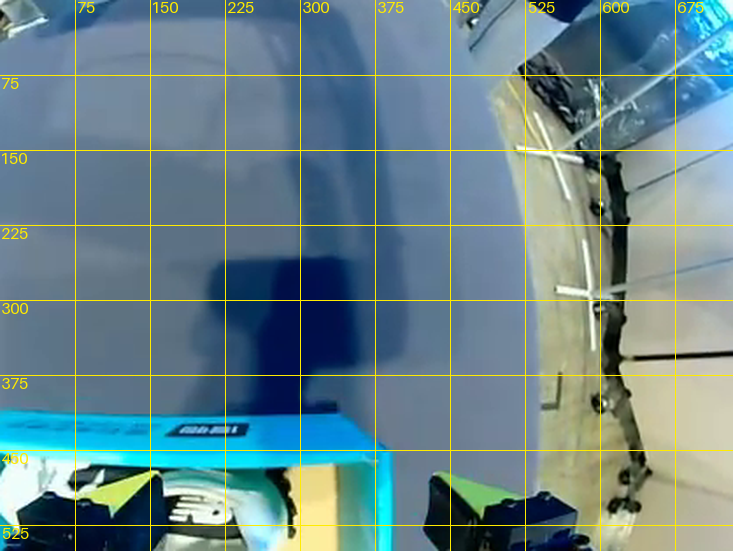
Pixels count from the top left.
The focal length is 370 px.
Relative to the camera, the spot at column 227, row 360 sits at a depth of 30.7 cm.
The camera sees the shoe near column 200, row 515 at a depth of 22.7 cm.
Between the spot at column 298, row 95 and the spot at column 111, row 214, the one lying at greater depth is the spot at column 298, row 95.
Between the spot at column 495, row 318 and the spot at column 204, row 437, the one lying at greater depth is the spot at column 495, row 318.
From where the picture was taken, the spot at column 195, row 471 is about 21.1 cm away.
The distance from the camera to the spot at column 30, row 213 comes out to 28.6 cm.
